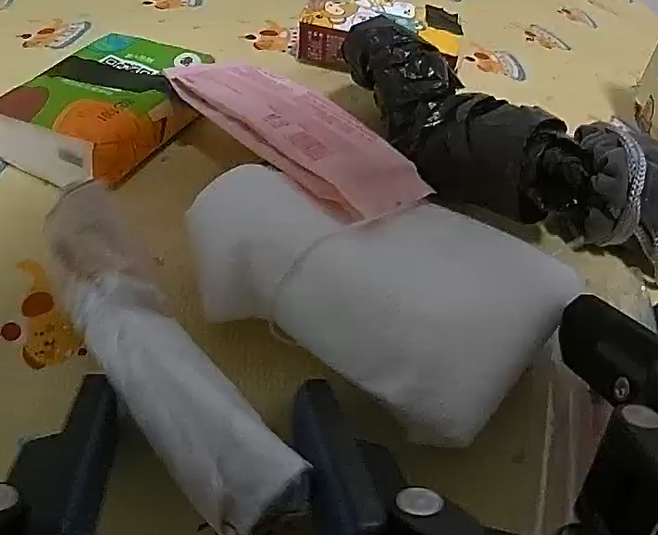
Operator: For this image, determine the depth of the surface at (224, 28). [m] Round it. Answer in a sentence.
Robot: The camera sees the surface at (224, 28) at a depth of 0.27 m.
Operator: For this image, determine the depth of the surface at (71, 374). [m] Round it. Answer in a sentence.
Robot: The distance between the camera and the surface at (71, 374) comes out to 0.13 m.
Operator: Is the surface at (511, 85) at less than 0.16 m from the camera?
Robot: no
